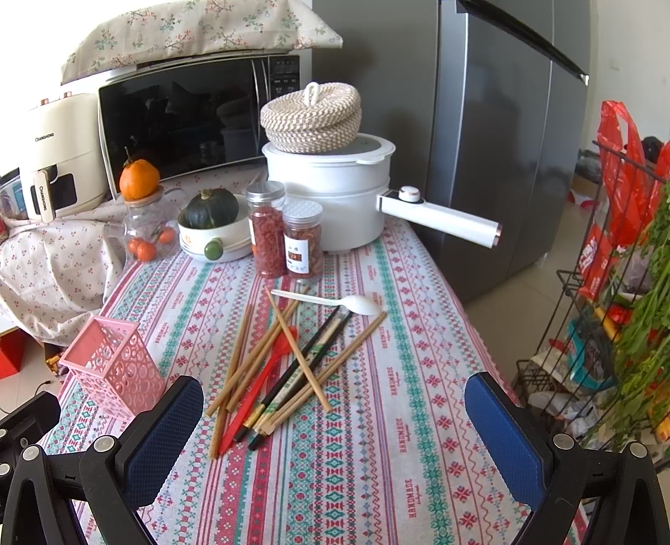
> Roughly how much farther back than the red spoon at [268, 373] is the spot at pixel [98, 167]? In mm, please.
About 196 millimetres.
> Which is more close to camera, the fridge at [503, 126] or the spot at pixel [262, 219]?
The spot at pixel [262, 219].
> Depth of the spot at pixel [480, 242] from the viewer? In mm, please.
About 448 millimetres.
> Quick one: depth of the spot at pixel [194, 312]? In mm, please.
About 429 millimetres.
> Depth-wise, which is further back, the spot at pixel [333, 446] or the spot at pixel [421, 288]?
The spot at pixel [421, 288].
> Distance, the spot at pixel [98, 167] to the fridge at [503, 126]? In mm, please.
About 970 millimetres.
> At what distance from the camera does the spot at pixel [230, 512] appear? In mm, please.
About 209 millimetres.
